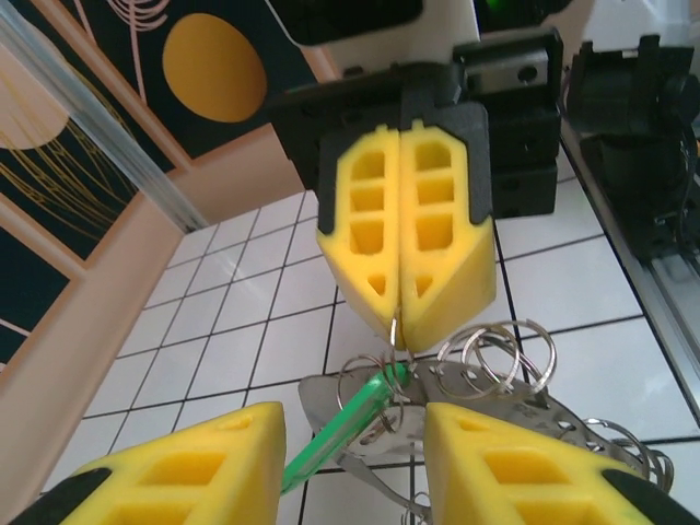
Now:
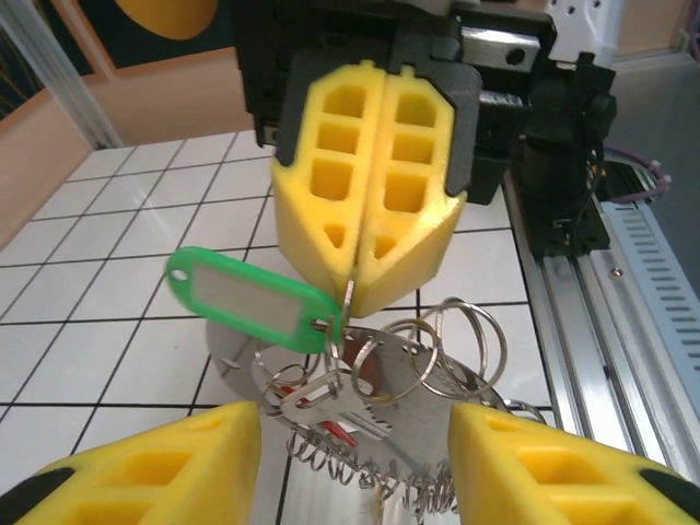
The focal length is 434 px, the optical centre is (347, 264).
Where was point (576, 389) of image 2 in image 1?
out of view
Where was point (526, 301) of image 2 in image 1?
[641, 313]
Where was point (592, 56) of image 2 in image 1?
[656, 37]
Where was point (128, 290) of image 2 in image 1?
[233, 362]
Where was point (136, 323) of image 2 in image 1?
[244, 393]
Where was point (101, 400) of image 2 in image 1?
hidden
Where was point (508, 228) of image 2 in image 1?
[601, 235]
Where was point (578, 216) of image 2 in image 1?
[681, 207]
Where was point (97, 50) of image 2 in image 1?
[175, 148]
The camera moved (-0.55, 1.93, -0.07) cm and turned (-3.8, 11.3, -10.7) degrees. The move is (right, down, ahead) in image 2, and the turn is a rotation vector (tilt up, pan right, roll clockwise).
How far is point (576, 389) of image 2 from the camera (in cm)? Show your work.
Match in image 1: out of view, so can't triangulate
Depth by eye ~ 32.6 cm
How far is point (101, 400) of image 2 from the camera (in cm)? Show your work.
Match in image 1: hidden, so can't triangulate
Depth by eye ~ 40.5 cm
